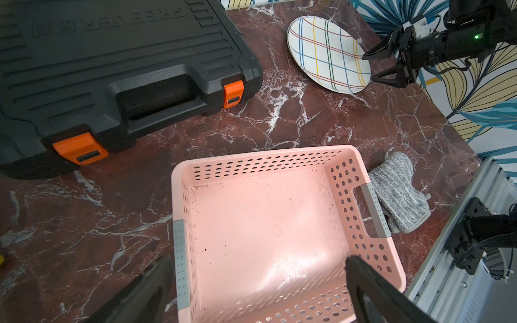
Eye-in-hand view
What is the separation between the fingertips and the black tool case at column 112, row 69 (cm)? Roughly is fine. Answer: 30 cm
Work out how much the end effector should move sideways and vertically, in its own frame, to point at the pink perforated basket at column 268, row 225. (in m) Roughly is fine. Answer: 0.02 m to the right, 0.14 m down
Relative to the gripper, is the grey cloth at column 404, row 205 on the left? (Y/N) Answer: N
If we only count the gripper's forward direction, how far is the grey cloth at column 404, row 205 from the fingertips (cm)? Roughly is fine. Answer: 23 cm
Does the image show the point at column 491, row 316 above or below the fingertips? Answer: below
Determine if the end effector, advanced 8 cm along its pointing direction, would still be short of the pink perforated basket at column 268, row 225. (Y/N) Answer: Y
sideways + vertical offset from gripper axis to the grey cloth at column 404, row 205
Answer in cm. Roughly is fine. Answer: 30 cm to the right, 15 cm down
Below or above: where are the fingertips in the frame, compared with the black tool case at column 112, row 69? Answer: below
